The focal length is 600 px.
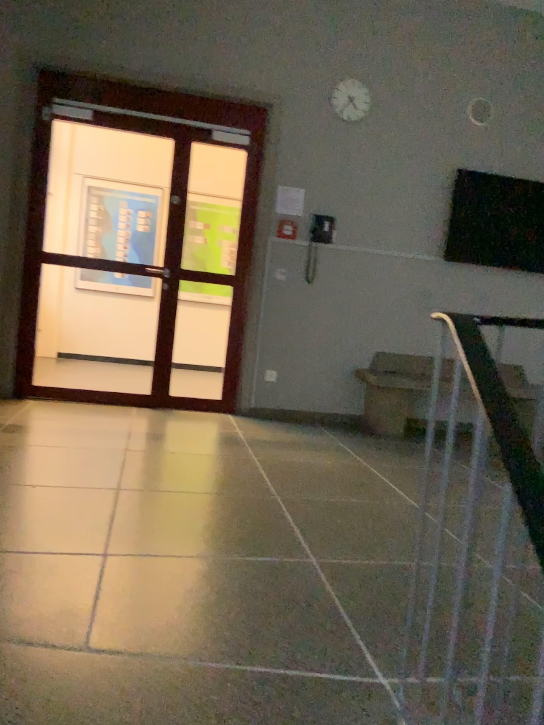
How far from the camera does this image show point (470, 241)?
489cm

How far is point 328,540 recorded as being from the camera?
2.31 metres

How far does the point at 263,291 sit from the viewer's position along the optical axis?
187 inches

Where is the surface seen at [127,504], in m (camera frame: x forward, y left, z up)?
(2.45, 0.58, -0.61)

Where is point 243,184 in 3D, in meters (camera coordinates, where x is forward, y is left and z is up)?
(4.69, 0.21, 1.33)

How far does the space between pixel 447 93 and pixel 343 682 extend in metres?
4.60

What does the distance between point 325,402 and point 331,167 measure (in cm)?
187

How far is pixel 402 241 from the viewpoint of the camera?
193 inches

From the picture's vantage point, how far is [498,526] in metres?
1.27

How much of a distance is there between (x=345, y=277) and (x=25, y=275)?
2434 millimetres

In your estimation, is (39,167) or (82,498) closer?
(82,498)

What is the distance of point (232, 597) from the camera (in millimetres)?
1788

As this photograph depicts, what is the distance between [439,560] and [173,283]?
3.53 metres

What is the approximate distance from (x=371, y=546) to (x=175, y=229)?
3.08 m

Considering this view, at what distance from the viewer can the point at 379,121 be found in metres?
4.76

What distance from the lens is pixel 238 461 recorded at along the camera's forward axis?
334 cm

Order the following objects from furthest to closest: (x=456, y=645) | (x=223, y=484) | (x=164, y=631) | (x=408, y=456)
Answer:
(x=408, y=456)
(x=223, y=484)
(x=164, y=631)
(x=456, y=645)

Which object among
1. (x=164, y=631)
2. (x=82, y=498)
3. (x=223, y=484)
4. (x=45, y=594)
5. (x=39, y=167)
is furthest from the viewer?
(x=39, y=167)

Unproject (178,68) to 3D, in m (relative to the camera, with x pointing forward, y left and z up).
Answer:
(4.47, 0.69, 2.13)

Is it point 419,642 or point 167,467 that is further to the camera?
point 167,467

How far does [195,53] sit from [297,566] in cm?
385

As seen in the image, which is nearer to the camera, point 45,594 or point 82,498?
point 45,594

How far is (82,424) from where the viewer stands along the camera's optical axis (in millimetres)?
3805
